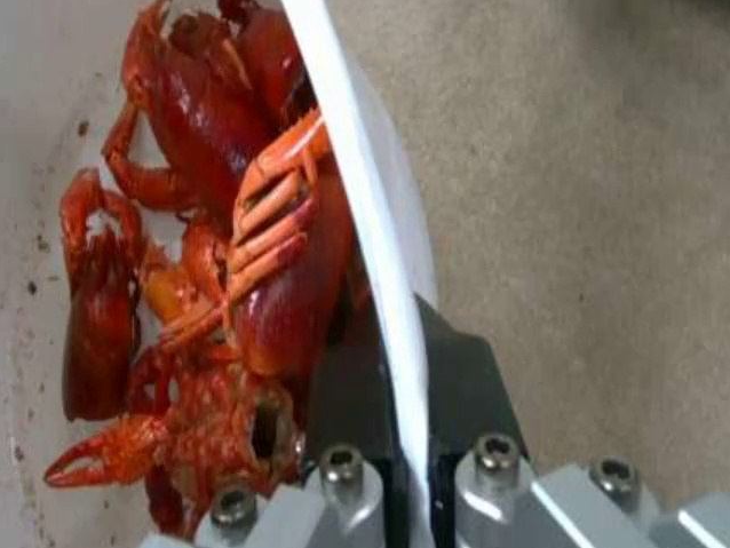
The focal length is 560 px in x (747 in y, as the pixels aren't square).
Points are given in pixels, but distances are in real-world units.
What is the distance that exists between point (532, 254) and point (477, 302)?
87 millimetres

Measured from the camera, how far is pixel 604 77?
69.4 centimetres

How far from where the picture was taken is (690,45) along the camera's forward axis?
65.1 centimetres

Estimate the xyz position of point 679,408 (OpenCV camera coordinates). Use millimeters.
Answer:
(358, 116, 649)

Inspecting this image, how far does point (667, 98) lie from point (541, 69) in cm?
14.9

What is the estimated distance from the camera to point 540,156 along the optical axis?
729 mm

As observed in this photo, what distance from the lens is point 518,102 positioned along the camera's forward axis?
2.443 ft

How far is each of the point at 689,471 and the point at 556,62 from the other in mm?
399

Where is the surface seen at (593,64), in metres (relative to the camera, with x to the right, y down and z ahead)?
(0.281, -0.193, 0.701)

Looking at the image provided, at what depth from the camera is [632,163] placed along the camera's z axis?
26.69 inches

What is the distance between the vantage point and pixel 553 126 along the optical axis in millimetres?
723

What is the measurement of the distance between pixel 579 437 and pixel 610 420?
40mm

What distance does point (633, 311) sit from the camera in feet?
2.21

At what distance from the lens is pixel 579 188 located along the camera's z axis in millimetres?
705

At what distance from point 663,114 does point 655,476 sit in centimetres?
31.6

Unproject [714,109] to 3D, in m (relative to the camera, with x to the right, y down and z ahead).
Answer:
(0.391, -0.138, 0.639)

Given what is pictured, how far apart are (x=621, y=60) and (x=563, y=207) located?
0.15 metres

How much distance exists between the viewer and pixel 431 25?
2.659 ft
